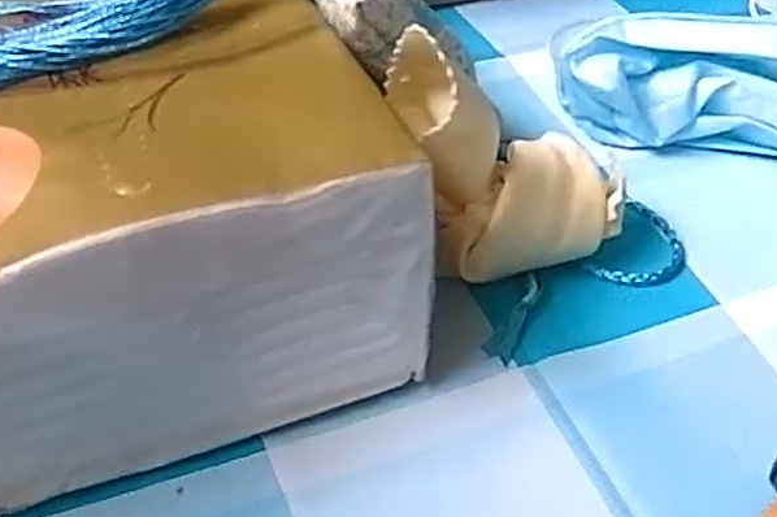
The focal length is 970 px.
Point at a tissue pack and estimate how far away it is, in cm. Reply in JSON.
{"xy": [147, 190], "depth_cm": 14.9}
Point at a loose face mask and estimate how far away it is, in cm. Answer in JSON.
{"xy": [680, 86], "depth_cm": 24.6}
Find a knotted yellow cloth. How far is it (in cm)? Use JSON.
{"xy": [524, 203], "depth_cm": 20.5}
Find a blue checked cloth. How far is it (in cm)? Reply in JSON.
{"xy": [680, 398], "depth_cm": 20.1}
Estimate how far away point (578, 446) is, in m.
0.192
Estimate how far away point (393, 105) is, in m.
0.184
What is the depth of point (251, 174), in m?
0.153
